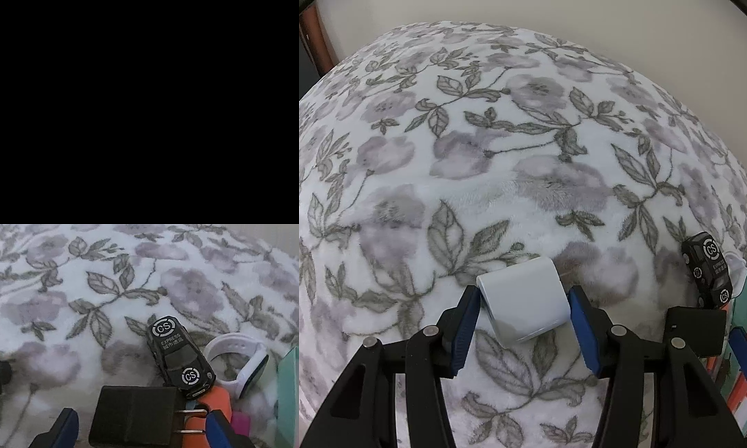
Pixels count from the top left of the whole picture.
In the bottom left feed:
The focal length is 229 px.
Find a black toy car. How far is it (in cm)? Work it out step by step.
Pixel: (181, 362)
Opposite edges: (160, 370), (197, 346)
Size in pixels = sqrt((197 - 160)**2 + (370 - 346)**2) = 44 px
Actual size ~ 3.0 cm
Depth = focal length * actual size / size in pixels = 229 * 3.0 / 44 = 15.6 cm
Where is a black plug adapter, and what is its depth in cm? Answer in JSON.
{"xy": [131, 420], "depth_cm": 12.4}
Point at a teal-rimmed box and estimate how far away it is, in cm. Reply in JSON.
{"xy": [287, 398], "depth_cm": 14.9}
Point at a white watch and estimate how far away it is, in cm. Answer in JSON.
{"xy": [239, 360], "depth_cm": 18.6}
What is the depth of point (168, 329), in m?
0.164
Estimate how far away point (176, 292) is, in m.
0.227
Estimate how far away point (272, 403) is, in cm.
16.5
